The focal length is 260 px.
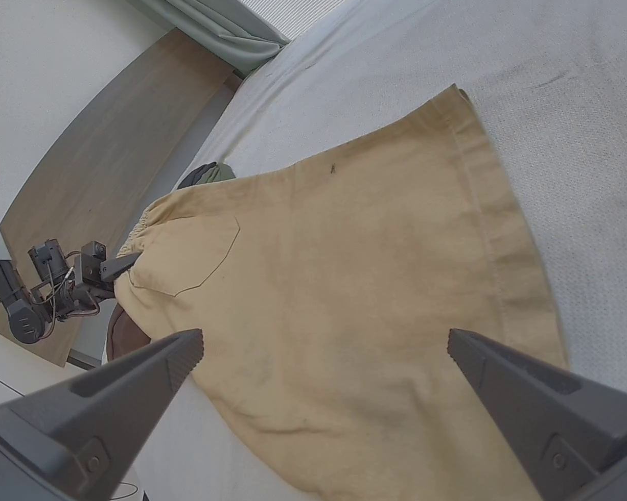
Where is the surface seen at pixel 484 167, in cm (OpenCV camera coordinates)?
(10.7, -4.9, 14.1)

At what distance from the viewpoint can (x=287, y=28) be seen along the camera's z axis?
3.210ft

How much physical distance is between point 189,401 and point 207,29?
1367 millimetres

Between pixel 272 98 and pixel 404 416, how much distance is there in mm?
661

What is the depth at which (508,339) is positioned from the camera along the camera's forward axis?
0.340ft

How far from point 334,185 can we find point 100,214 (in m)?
0.935

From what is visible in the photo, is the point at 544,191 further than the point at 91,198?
No

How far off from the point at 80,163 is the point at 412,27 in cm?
107.4

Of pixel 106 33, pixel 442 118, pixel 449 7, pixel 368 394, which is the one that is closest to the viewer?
pixel 368 394

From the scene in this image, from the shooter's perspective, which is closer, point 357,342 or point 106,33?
point 357,342

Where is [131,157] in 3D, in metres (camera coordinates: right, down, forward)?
(-0.698, -0.325, 0.849)

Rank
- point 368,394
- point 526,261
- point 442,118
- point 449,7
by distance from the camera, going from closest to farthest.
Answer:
1. point 526,261
2. point 368,394
3. point 442,118
4. point 449,7

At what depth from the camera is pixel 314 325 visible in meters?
0.188

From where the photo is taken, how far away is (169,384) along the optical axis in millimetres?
77

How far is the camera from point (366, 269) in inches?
6.98

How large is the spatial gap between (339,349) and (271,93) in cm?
64.3

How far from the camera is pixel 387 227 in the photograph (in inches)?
6.96

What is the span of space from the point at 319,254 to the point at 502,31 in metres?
0.274

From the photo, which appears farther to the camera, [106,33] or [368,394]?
[106,33]

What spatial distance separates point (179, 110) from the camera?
0.981m

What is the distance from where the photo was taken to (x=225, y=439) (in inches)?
8.04

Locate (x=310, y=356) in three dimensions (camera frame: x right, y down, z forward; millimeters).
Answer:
(-2, 73, 179)

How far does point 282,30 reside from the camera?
3.255ft
